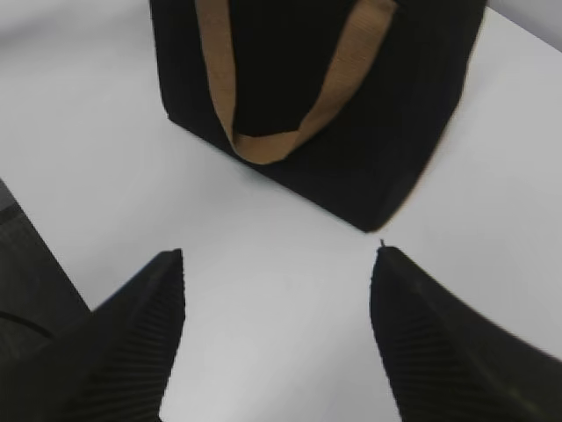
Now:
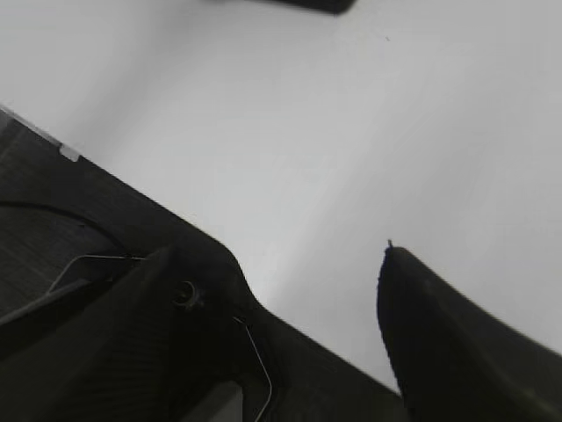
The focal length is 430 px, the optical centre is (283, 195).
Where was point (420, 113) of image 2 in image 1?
hidden
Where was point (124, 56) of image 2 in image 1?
[167, 229]
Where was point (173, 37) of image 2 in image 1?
[218, 227]
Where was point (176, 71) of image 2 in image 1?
[207, 262]
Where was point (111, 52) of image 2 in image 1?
[158, 221]
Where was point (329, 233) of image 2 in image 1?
out of view
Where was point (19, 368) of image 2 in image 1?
on the gripper
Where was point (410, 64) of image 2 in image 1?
hidden
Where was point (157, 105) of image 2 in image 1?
hidden
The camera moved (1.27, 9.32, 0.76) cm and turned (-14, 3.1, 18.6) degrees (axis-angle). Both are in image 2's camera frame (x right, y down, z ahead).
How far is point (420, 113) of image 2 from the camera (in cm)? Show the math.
Same point in image 1: hidden, so can't triangulate
Depth by eye ≈ 32.3 cm
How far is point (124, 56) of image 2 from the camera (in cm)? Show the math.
Same point in image 1: (167, 229)
Lens distortion: small
With the camera's turn undone = (167, 229) rotated by (14, -3.1, -18.6) degrees = (142, 165)
Shift in y = 165 − 56 = 109 px
Pixels from centre = 165 − 195 = -30 px
Depth = (focal length × move down − pixels from centre × move ahead) ÷ shift = (430 × 9.32 − (-30) × 0.76) ÷ 109 = (4007.6 − (-22.8)) ÷ 109 = 4030.4 ÷ 109 = 37.0 cm
